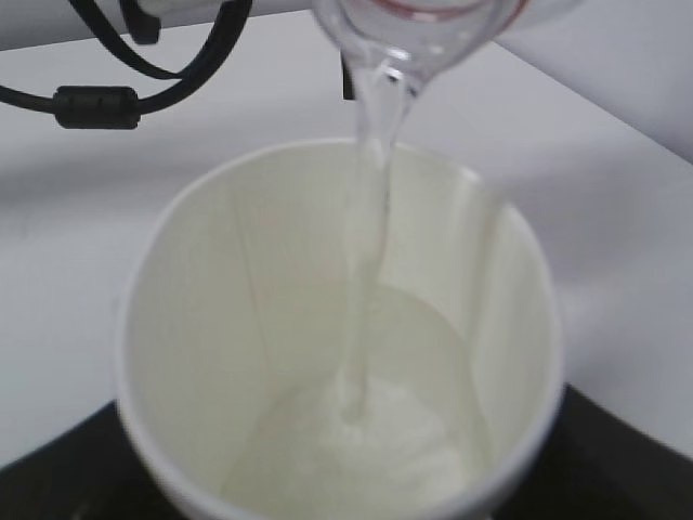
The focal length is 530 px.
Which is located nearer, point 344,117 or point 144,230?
point 144,230

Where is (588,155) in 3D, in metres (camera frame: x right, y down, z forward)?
(0.175, -0.062, 0.391)

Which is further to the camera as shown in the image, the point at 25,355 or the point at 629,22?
the point at 629,22

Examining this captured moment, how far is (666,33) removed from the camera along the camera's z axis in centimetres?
38.4

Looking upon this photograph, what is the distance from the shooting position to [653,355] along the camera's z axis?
253mm

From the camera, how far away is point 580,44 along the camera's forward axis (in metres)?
0.46

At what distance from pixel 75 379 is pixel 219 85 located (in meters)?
0.33

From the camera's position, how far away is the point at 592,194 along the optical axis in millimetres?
354

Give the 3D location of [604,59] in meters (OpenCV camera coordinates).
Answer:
(0.211, -0.150, 0.442)

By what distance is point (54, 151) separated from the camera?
1.381 feet

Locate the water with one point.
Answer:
(368, 237)

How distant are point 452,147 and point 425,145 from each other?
21mm

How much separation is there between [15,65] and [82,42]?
8.0cm

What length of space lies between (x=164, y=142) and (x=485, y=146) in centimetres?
25.2

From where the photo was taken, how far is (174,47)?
1.933 ft

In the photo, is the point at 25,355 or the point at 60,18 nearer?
the point at 25,355

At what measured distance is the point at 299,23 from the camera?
643 mm

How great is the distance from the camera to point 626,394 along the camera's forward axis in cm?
23.7
